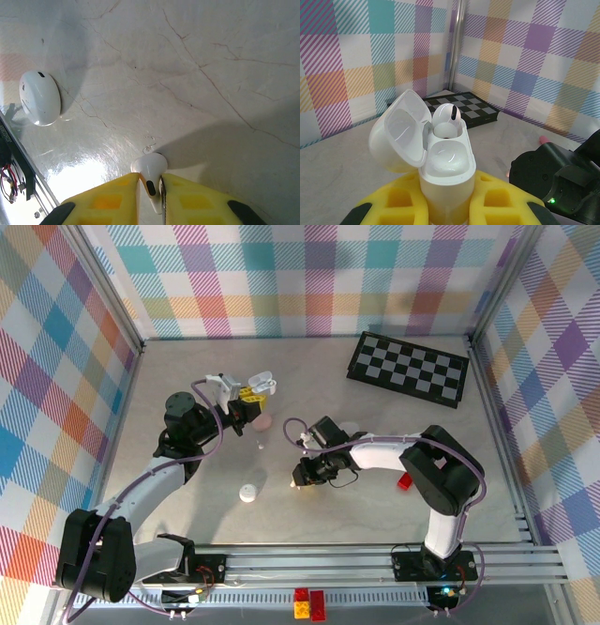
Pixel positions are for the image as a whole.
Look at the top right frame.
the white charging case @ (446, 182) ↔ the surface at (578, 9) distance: 76cm
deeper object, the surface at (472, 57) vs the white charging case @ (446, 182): the surface at (472, 57)
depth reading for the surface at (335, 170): 40cm
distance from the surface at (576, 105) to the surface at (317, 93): 83cm
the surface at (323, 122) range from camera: 49cm
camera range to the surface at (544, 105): 73cm
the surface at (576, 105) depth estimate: 67cm
